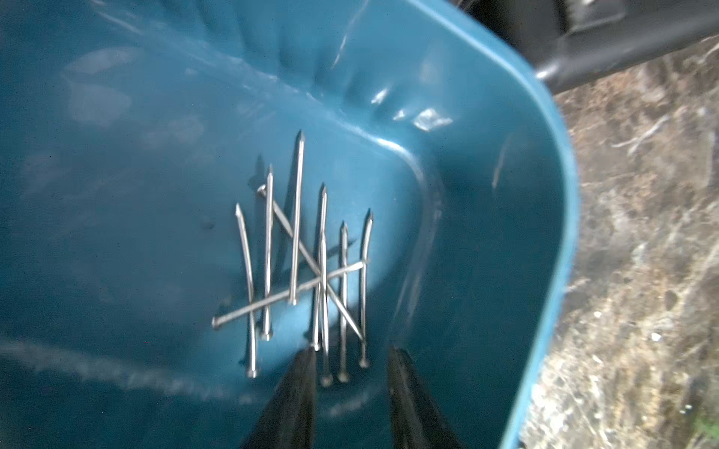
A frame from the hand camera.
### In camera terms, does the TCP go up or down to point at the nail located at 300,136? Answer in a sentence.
Head up to aim at the nail located at 300,136.

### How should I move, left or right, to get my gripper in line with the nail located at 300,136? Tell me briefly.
Hmm, left.

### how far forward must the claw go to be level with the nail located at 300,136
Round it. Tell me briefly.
Around 6 centimeters forward.

